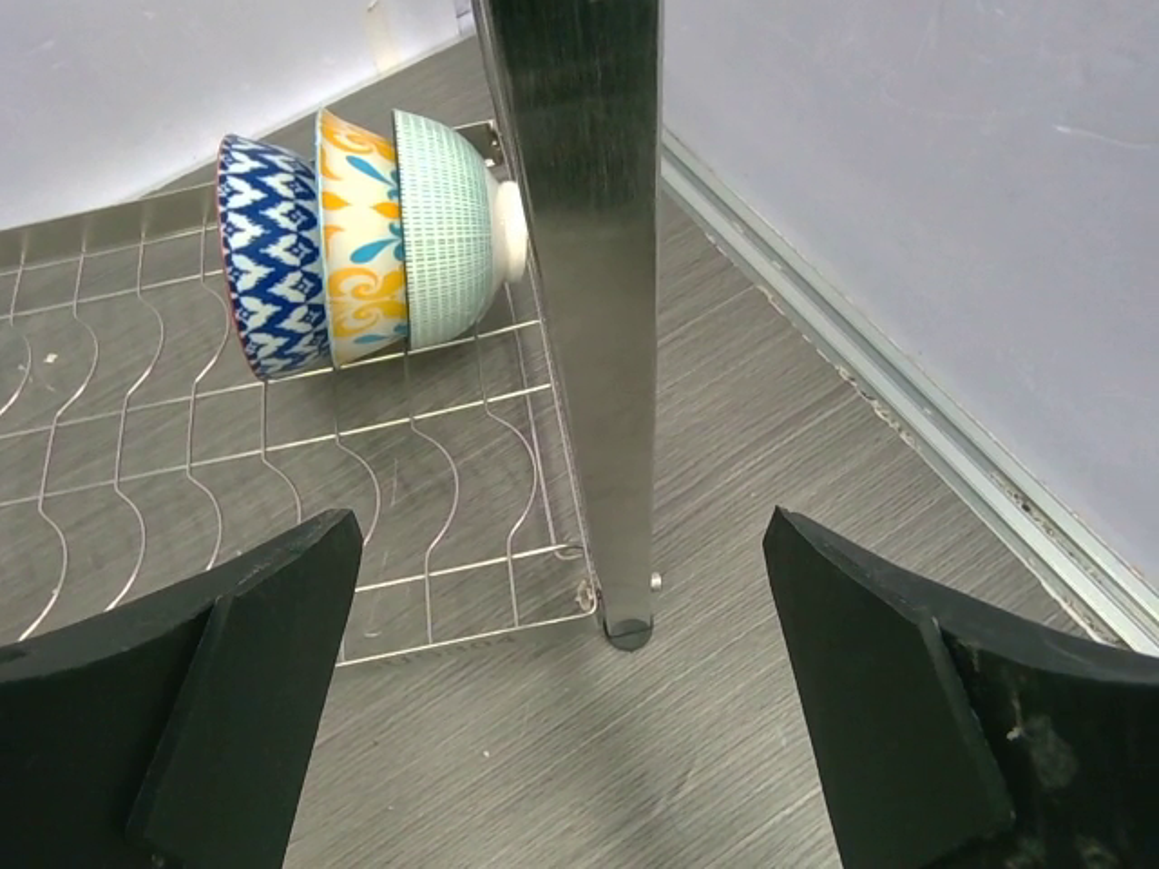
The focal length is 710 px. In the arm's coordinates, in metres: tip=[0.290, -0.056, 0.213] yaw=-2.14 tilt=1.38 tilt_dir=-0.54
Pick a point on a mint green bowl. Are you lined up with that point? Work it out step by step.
Mint green bowl: pixel (464, 227)
Where the gripper would land if lowered straight down: (621, 692)
Error right in the picture ≈ -0.054 m
Error up in the picture ≈ 0.174 m
Picture right, in the arm's axes = (cos(yaw), sin(yaw)) = (cos(-2.14), sin(-2.14)) = (-0.539, -0.842)
Picture up, in the arm's axes = (-sin(yaw), cos(yaw)) = (0.842, -0.539)
Move = error right × picture right + error up × picture up = -0.054 × (-0.539, -0.842) + 0.174 × (0.842, -0.539) = (0.176, -0.048) m
New position = tip + move = (0.290, -0.056) + (0.176, -0.048) = (0.466, -0.104) m
Length of the move = √(0.176² + (-0.048)²) = 0.182 m
Lined up (within 0.02 m)? 0.182 ≥ 0.02, so no
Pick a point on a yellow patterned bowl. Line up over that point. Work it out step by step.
Yellow patterned bowl: pixel (359, 212)
Where the gripper would land if lowered straight down: (621, 692)
Error right in the picture ≈ -0.095 m
Error up in the picture ≈ 0.171 m
Picture right, in the arm's axes = (cos(yaw), sin(yaw)) = (cos(-2.14), sin(-2.14)) = (-0.539, -0.842)
Picture up, in the arm's axes = (-sin(yaw), cos(yaw)) = (0.842, -0.539)
Move = error right × picture right + error up × picture up = -0.095 × (-0.539, -0.842) + 0.171 × (0.842, -0.539) = (0.195, -0.012) m
New position = tip + move = (0.290, -0.056) + (0.195, -0.012) = (0.485, -0.068) m
Length of the move = √(0.195² + (-0.012)²) = 0.195 m
Lined up before moving (within 0.02 m)? 0.195 ≥ 0.02, so no
